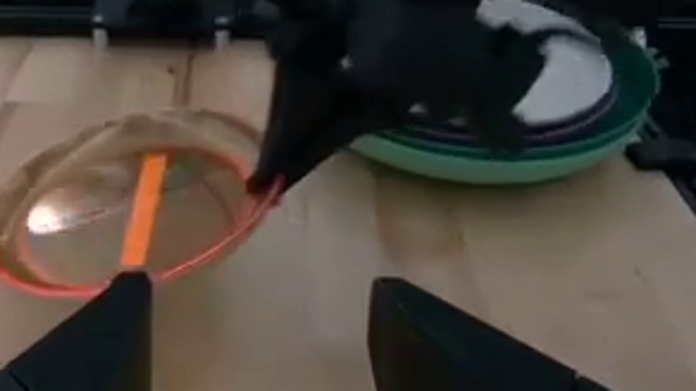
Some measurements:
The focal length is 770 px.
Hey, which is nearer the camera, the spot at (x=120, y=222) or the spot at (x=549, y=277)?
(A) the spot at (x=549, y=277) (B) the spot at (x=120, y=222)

B

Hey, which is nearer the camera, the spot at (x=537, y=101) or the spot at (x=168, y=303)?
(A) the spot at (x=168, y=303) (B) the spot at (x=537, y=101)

A

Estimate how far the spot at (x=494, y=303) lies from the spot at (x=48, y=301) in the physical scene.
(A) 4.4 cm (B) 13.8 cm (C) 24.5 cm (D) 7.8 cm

C

